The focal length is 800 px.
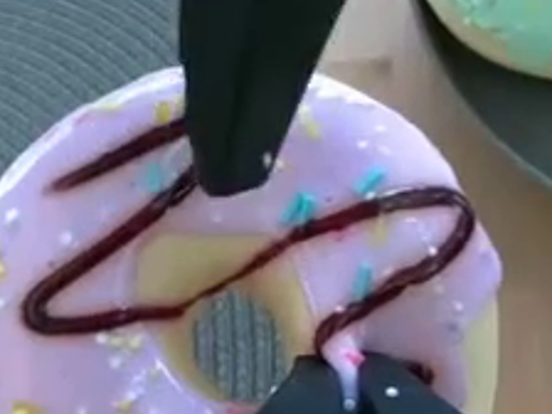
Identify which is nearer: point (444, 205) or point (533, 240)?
point (444, 205)

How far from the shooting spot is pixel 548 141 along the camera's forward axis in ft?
0.68

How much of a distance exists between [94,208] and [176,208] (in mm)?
12

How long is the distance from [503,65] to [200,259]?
0.13 meters

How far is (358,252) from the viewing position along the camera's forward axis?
0.366 feet

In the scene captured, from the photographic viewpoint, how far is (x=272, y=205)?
11.4 cm

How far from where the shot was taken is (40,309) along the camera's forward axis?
11.1 centimetres

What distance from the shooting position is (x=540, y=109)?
0.21 m

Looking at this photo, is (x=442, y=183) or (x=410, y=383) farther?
(x=442, y=183)

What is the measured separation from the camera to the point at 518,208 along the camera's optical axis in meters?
0.22

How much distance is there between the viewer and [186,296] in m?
0.12

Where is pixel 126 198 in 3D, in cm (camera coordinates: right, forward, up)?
(-2.1, 11.3, 0.1)

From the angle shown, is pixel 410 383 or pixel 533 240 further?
pixel 533 240

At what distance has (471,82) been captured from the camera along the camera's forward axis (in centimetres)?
21.6

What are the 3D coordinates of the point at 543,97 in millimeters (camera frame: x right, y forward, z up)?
(69, 212, 28)

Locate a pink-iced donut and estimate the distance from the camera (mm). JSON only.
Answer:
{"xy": [190, 294], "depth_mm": 116}

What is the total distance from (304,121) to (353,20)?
0.493 ft
